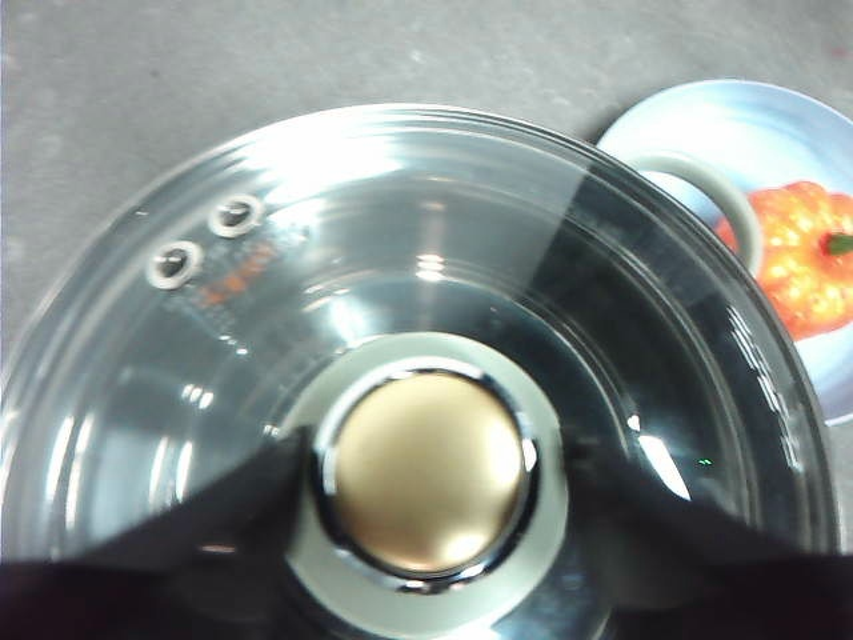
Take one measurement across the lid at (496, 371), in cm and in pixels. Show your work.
True span ≈ 23.7 cm
Edge pixels: (9, 371), (800, 371)
Apparent span = 800 - 9 = 791 px
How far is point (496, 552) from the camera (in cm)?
10.9
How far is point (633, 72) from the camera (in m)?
0.384
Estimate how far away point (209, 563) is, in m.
0.088
